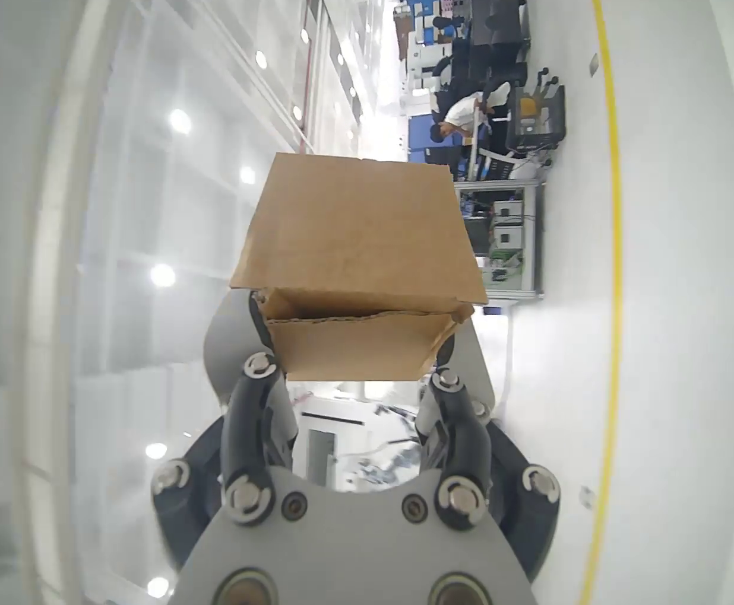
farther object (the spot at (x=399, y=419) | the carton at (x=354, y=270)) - the spot at (x=399, y=419)
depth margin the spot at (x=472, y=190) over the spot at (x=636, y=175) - 156 cm
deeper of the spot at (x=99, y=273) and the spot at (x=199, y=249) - the spot at (x=199, y=249)
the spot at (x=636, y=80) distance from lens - 145 cm
